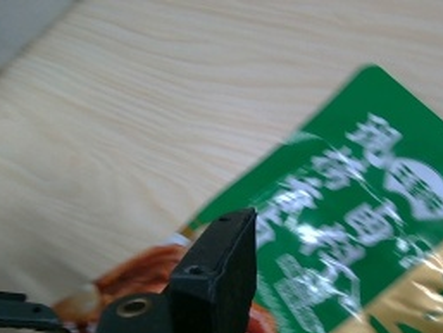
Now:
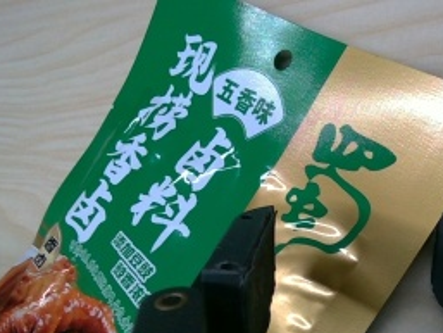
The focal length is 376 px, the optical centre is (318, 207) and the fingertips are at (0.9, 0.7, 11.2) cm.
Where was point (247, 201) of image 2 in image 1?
[409, 269]
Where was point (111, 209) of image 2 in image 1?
[280, 233]
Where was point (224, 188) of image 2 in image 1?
[391, 252]
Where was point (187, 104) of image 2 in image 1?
[362, 170]
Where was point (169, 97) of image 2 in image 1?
[344, 157]
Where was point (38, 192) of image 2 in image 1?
[187, 186]
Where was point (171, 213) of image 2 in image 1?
[340, 255]
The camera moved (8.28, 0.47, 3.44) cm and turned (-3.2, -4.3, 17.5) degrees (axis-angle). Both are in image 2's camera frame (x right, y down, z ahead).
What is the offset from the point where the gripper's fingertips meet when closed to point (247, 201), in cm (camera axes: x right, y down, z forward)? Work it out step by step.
Same point in image 1: (409, 269)
Lens distortion: small
Corrected for the turn = (409, 269) rotated by (3.2, 4.3, -17.5) degrees = (450, 214)
Parallax in x = 450 - 247 = 203 px
Pixels from centre = 450 - 318 = 132 px
Depth = (focal length × move right - pixels from centre × move ahead) / parallax = (376 × 8.28 - 132 × 3.44) / 203 = (3113.28 - 454.08) / 203 = 2659.2 / 203 = 13.1 cm
Right of the camera = (x - centre x) × depth / focal length = (247 - 318) × 13.1 / 376 = -2.5 cm
Down from the camera = (y - centre y) × depth / focal length = (201 - 207) × 13.1 / 376 = -0.2 cm
Offset = (right, down, depth) - fingertips = (-2.5, -0.2, 13.1) - (0.9, 0.7, 11.2) = (-3.4, -0.9, 1.9) cm
Between the fingers? no
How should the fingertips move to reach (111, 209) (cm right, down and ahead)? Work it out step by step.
Same point in image 1: (280, 233)
Lens distortion: small
Corrected for the turn = (280, 233) rotated by (3.2, 4.3, -17.5) degrees = (314, 218)
Parallax in x = 314 - 111 = 203 px
Pixels from centre = 314 - 318 = -4 px
Depth = (focal length × move right - pixels from centre × move ahead) / parallax = (376 × 8.28 - (-4) × 3.44) / 203 = (3113.28 - (-13.76)) / 203 = 3127.04 / 203 = 15.4 cm
Right of the camera = (x - centre x) × depth / focal length = (111 - 318) × 15.4 / 376 = -8.5 cm
Down from the camera = (y - centre y) × depth / focal length = (209 - 207) × 15.4 / 376 = 0.1 cm
Offset = (right, down, depth) - fingertips = (-8.5, 0.1, 15.4) - (0.9, 0.7, 11.2) = (-9.4, -0.6, 4.2) cm
Between the fingers? no
